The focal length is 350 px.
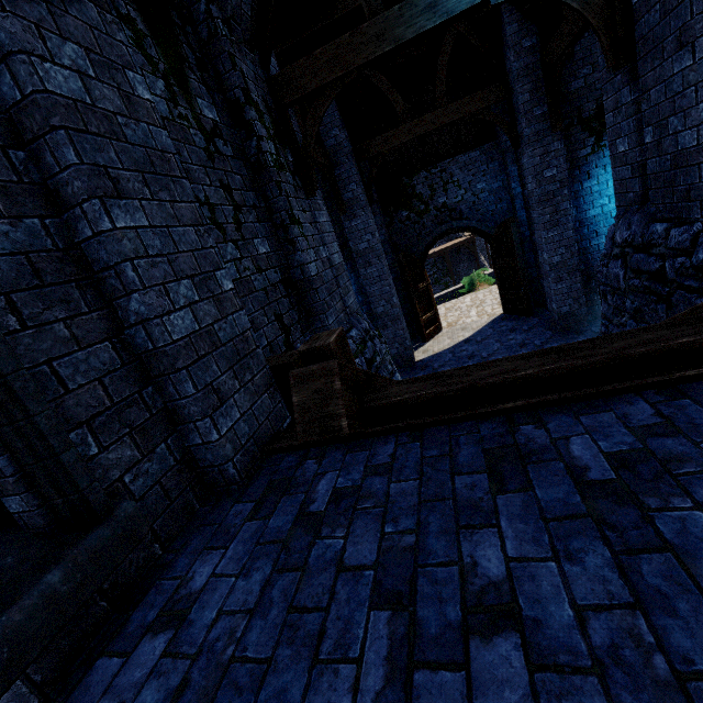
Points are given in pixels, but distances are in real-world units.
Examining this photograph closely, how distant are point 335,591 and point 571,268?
35.8ft

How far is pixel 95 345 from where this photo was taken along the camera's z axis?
2.11 metres

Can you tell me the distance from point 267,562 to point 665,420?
222 cm

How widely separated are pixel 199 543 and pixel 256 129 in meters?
4.60

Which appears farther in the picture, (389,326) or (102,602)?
(389,326)

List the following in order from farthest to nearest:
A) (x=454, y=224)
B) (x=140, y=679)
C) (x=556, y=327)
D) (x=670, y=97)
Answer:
(x=454, y=224), (x=556, y=327), (x=670, y=97), (x=140, y=679)

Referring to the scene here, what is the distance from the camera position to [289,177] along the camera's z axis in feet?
16.5

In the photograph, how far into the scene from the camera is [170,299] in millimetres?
2375

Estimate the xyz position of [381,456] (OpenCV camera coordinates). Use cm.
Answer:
(20, 71, 238)

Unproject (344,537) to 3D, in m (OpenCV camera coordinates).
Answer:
(-0.04, 0.97, 1.83)

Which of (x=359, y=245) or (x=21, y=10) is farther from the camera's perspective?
(x=359, y=245)

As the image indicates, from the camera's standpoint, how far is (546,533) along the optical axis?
1.48 m

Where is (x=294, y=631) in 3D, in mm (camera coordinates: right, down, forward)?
(-233, 1151, 1447)

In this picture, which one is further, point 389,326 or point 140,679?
point 389,326

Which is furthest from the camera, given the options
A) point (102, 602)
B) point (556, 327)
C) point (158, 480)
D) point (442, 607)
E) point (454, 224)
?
point (454, 224)

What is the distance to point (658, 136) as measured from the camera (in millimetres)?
4125

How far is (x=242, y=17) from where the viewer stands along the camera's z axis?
4488 mm

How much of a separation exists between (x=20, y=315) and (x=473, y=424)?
2664mm

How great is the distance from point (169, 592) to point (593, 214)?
38.9 feet

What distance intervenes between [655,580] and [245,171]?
505 cm

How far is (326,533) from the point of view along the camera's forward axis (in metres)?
1.90

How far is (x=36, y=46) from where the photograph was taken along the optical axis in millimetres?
1910

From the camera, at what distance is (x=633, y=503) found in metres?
1.47
